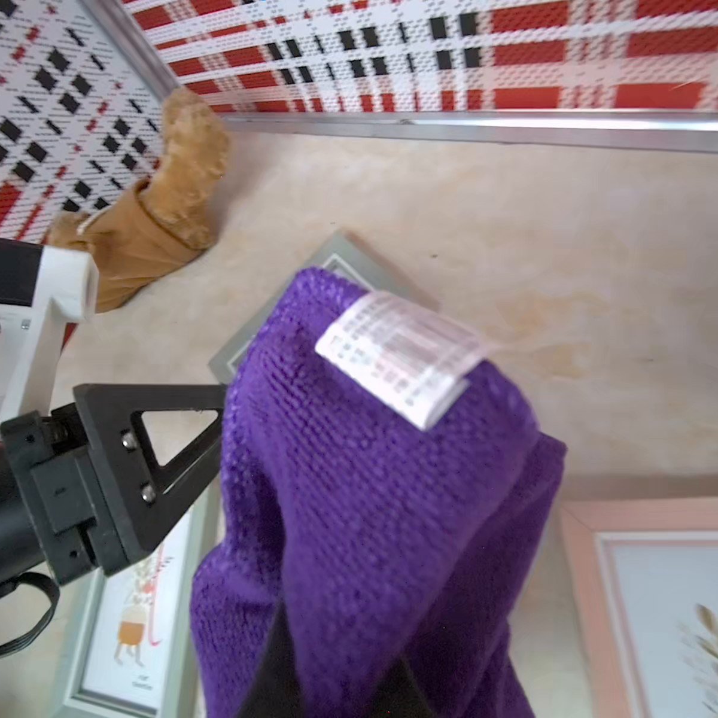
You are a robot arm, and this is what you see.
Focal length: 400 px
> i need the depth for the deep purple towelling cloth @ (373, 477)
approx. 0.061 m
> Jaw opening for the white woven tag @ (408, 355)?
approx. 0.023 m
